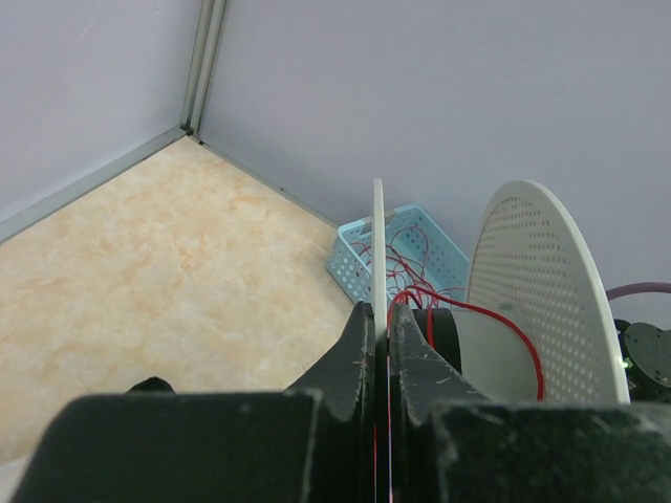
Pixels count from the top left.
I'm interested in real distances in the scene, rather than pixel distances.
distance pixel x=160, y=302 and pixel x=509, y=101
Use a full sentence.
The Euclidean distance from pixel x=160, y=302 to pixel x=509, y=101 measures 571 millimetres.
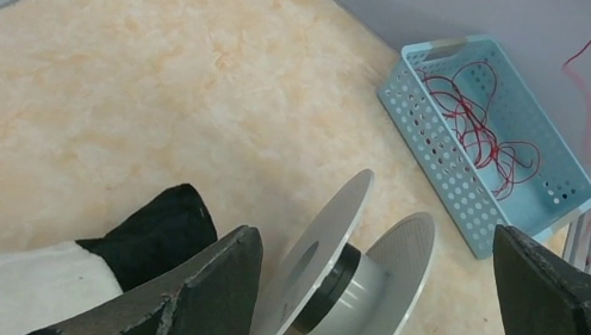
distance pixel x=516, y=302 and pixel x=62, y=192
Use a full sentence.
The Euclidean distance from pixel x=516, y=302 to pixel x=62, y=192 measures 457 millimetres.
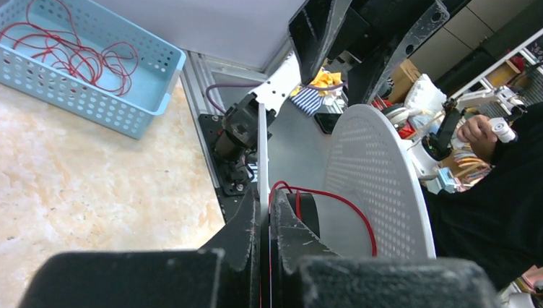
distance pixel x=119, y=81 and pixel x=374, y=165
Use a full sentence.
The Euclidean distance from pixel x=119, y=81 to pixel x=374, y=165 measures 584 millimetres.
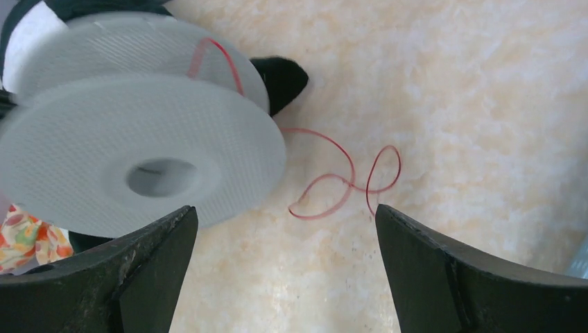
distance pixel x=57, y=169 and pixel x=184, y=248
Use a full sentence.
The Euclidean distance from pixel x=57, y=169 to pixel x=184, y=248 measures 124 millimetres.
